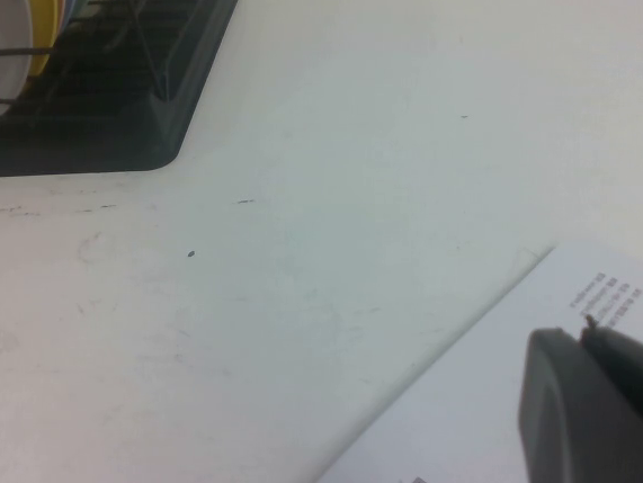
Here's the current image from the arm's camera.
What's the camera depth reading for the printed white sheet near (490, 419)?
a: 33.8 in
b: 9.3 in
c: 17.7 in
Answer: b
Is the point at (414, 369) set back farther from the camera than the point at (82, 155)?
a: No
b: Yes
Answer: a
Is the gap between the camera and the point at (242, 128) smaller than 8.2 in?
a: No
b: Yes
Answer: a
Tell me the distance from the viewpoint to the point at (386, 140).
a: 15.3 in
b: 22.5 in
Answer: a
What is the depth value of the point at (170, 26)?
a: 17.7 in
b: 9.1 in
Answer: a
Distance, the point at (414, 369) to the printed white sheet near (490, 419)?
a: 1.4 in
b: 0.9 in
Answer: a
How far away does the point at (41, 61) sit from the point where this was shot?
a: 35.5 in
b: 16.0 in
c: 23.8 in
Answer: b
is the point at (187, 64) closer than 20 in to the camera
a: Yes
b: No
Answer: a
